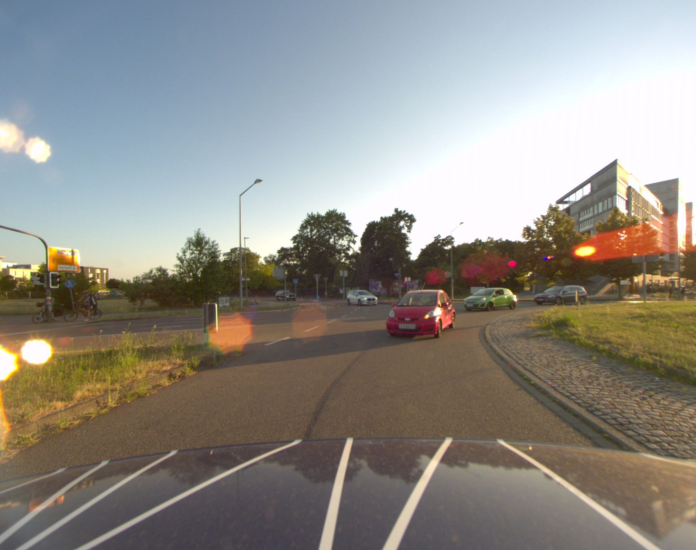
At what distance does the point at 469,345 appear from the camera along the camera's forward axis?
26.5ft

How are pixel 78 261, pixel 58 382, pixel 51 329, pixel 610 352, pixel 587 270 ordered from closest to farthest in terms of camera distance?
pixel 58 382, pixel 610 352, pixel 51 329, pixel 78 261, pixel 587 270

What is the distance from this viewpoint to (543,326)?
34.0 feet

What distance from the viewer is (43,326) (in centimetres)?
1736

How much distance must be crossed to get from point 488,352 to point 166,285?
27.8 metres

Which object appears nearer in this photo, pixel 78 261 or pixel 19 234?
pixel 19 234

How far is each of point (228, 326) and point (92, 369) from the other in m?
8.74

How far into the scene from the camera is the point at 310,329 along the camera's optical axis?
40.6 feet

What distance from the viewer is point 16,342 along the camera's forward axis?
433 inches

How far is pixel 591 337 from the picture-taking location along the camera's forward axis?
298 inches

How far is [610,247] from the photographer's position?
3831 cm

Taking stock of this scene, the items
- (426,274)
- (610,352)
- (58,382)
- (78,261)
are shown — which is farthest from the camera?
(426,274)

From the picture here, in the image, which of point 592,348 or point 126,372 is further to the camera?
point 592,348

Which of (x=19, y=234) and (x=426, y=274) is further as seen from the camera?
(x=426, y=274)

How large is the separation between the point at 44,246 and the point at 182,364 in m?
19.5

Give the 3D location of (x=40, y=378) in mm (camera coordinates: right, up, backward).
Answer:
(-5255, -1772, -4953)

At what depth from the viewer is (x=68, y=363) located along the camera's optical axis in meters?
5.66

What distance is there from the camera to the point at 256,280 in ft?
255

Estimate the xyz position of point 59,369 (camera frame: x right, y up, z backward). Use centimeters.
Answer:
(-567, -187, -570)

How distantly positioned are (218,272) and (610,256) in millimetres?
48222

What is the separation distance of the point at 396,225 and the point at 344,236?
1752 centimetres

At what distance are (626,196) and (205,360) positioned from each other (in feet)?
310

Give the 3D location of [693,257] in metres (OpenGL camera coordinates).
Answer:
(61.11, 3.02, -51.51)
